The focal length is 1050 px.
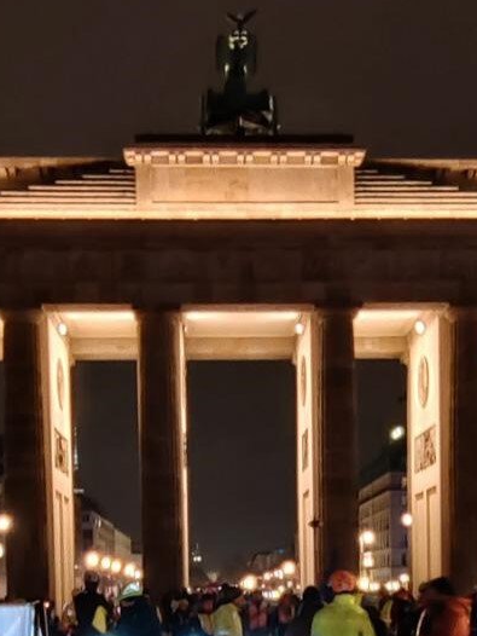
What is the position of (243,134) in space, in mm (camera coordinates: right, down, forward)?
(219, -7294, 43743)

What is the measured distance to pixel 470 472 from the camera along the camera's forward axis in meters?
36.2

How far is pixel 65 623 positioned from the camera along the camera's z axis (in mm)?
22079

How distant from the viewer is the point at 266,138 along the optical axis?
40.0 m

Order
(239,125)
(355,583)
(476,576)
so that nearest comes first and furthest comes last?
(355,583) → (476,576) → (239,125)

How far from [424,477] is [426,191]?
11.2 metres

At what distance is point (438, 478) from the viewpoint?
3807 cm

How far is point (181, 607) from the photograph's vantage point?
711 inches

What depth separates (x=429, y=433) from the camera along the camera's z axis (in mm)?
40693

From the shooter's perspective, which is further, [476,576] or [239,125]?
[239,125]

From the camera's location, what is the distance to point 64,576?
41.2 m

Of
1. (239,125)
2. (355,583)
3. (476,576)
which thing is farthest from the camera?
(239,125)

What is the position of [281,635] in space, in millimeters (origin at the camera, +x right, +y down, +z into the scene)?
(883, 6465, 20972)

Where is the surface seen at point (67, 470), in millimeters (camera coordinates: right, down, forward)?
(-7243, 6446, 44335)

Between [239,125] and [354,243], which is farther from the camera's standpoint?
[239,125]

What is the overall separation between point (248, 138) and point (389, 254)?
7320mm

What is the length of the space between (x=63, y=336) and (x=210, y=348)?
6.71 m

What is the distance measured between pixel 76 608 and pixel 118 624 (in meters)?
1.74

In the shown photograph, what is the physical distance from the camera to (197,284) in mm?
37394

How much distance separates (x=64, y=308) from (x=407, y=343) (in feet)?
51.8

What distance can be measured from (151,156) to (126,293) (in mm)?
4984

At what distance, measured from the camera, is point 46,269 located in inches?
1469

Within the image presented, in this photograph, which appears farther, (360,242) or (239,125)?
(239,125)
